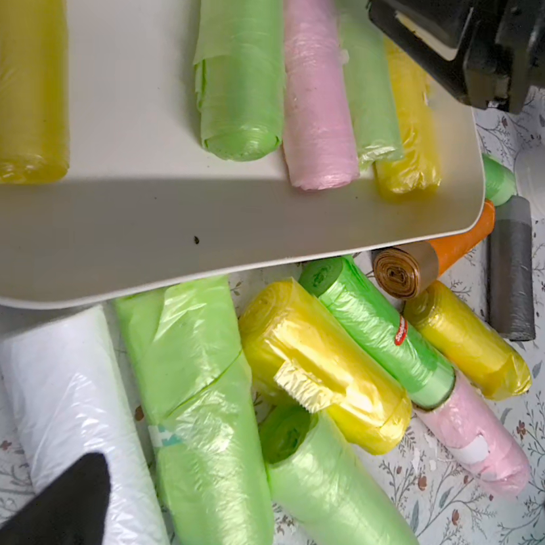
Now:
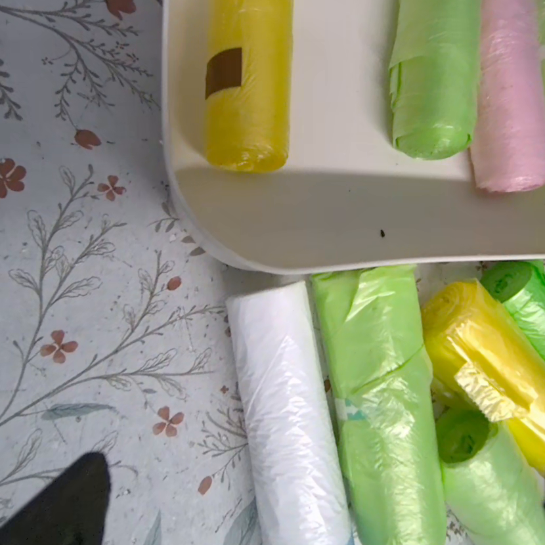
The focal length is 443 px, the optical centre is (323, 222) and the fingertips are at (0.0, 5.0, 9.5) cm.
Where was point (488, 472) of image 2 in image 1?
[309, 463]
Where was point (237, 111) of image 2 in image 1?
out of view
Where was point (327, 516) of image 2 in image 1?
out of view
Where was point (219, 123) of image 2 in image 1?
out of view
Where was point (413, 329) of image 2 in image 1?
[228, 338]
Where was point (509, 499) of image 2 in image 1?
[330, 482]
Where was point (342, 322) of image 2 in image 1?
[149, 343]
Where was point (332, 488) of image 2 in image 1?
[145, 527]
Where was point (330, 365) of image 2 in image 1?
[140, 391]
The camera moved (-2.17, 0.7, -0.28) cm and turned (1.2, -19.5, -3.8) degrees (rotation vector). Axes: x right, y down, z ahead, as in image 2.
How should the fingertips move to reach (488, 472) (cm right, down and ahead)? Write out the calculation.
Match in image 1: (309, 463)
Lens distortion: small
Corrected for the turn = (309, 463) rotated by (-1.2, 19.5, 3.8) degrees = (447, 490)
Shift in x = 447 - 488 = -41 px
Pixels from centre = 447 - 323 = 124 px
Depth = (focal length * move right - pixels from centre * move ahead) / shift = (443 * (-2.17) - 124 * (-0.28)) / (-41) = (-961.31 - (-34.72)) / (-41) = -926.59 / (-41) = 22.6 cm
Right of the camera: about 8.4 cm
Down from the camera: about 12.0 cm
Offset = (right, down, depth) - fingertips = (8.4, 12.0, 22.6) - (0.0, 5.0, 9.5) = (8.4, 7.0, 13.1) cm
Is that point where the fingertips would close? no
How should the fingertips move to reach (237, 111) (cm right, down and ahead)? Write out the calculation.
Match in image 1: out of view, so can't triangulate
Depth by eye: about 21.1 cm
Right of the camera: about -4.1 cm
Down from the camera: about -5.0 cm
Offset = (right, down, depth) - fingertips = (-4.1, -5.0, 21.1) - (0.0, 5.0, 9.5) = (-4.1, -10.0, 11.6) cm
Is that point where the fingertips would close? no
